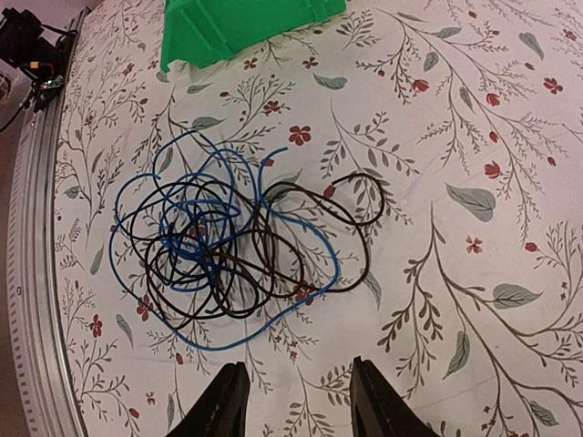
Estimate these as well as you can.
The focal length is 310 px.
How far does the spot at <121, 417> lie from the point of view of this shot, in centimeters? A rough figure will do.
19 cm

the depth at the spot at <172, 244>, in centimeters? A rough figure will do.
21 cm

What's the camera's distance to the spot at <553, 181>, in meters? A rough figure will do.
0.15 m

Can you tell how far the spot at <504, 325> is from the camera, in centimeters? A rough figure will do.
14 cm

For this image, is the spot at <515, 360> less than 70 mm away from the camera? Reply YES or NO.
NO

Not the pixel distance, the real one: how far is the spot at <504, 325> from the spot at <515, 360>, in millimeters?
22 mm

